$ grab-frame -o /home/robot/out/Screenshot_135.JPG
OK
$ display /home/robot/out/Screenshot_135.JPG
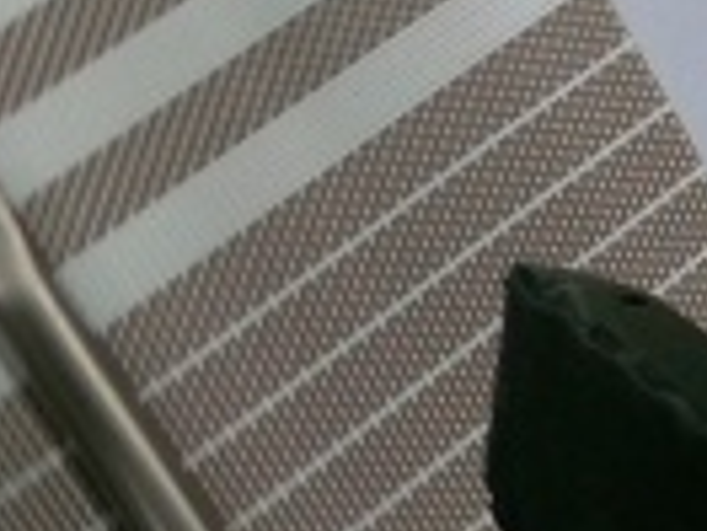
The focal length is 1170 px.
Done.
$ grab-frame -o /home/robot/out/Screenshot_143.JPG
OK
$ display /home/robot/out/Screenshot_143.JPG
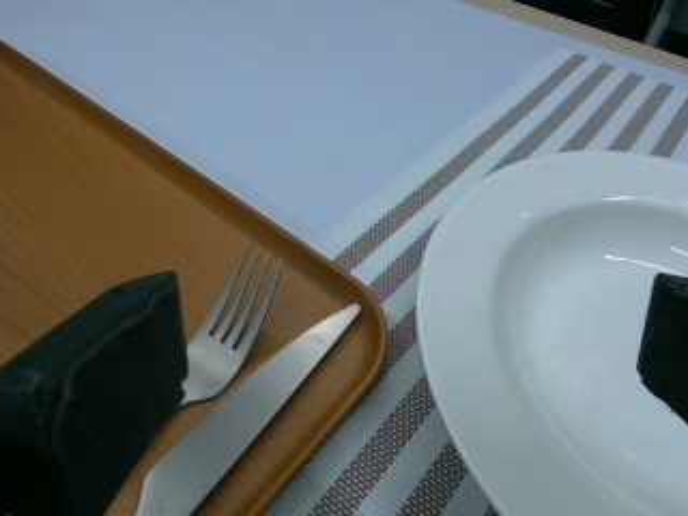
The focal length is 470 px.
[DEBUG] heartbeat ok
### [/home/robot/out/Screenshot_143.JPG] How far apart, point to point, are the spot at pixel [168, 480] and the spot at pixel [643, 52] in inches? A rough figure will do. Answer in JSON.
{"value_in": 19}

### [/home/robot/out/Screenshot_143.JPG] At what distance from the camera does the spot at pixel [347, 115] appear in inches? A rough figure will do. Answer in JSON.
{"value_in": 12}

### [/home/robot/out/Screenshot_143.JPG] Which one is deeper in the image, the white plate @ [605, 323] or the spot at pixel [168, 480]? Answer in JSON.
{"value": "white plate @ [605, 323]"}

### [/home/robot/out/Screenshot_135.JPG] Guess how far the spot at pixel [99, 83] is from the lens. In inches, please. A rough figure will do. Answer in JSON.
{"value_in": 7}

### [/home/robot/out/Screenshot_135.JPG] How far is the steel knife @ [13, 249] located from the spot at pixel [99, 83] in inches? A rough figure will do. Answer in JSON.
{"value_in": 1}

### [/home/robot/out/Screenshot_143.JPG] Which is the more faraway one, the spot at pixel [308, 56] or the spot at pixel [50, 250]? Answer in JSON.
{"value": "spot at pixel [308, 56]"}

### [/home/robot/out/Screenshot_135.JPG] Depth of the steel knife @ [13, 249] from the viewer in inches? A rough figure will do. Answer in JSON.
{"value_in": 6}

